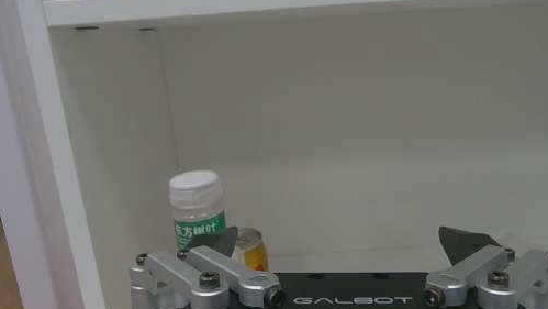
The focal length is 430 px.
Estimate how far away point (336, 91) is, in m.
0.567
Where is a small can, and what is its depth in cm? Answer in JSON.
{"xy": [253, 255], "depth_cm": 45.9}
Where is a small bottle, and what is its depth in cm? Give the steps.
Location: (194, 190)
Opposite edges: (173, 212), (222, 203)
Apparent size = sqrt((222 - 173)^2 + (212 - 203)^2) = 50 px
Actual size: about 3.8 cm
Distance = focal length * actual size / apparent size = 430 * 3.8 / 50 = 32.7 cm
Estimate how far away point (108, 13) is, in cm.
31.1
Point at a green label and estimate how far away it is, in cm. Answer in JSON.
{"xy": [187, 229], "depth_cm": 33.3}
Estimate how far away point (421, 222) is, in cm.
61.0
